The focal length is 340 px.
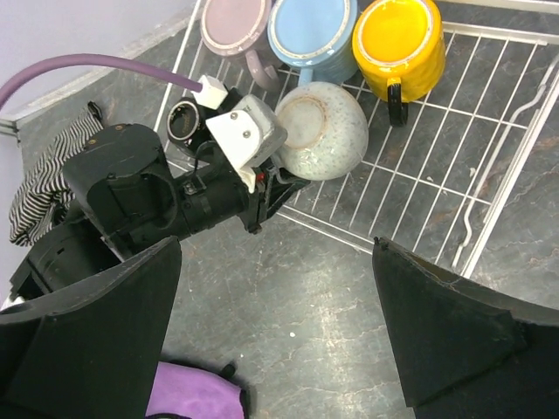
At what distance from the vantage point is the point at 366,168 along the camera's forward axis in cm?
46.1

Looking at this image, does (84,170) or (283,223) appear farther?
(283,223)

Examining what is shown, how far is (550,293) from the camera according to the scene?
0.368 metres

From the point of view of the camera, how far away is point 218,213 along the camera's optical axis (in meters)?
0.319

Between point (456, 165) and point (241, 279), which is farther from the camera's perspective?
point (241, 279)

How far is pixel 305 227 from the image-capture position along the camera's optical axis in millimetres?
497

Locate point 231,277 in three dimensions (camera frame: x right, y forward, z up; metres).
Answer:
(-0.078, 0.549, -0.107)

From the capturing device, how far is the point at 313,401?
48.2 centimetres

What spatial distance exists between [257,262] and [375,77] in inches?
12.37

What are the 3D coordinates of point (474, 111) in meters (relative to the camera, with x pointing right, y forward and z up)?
(0.235, 0.406, 0.119)

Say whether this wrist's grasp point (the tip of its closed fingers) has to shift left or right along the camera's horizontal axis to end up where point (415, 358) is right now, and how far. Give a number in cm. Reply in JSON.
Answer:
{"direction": "right", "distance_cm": 4.4}

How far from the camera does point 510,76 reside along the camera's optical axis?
39.2 cm

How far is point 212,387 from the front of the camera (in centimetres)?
53.0

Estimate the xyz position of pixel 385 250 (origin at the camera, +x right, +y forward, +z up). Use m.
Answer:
(0.042, 0.134, -0.016)

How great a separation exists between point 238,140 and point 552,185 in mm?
351

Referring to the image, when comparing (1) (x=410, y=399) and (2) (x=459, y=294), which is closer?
(2) (x=459, y=294)

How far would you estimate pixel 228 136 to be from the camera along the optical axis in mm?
257

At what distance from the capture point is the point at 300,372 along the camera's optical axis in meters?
0.492

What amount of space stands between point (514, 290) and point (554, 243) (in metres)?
0.065

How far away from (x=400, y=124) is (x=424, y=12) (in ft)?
0.417

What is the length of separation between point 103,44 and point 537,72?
27.04 inches

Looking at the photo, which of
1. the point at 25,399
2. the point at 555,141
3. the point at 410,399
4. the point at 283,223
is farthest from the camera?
the point at 283,223

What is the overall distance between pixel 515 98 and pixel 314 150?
261mm

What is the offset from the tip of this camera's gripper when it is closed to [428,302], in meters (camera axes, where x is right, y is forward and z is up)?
(0.044, -0.053, -0.009)

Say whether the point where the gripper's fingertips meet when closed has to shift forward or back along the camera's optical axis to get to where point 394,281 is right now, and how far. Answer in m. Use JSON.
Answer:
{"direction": "back", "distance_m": 0.026}

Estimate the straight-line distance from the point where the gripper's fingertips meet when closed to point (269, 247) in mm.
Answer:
374

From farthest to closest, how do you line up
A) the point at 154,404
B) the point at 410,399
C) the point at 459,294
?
the point at 154,404 > the point at 410,399 > the point at 459,294
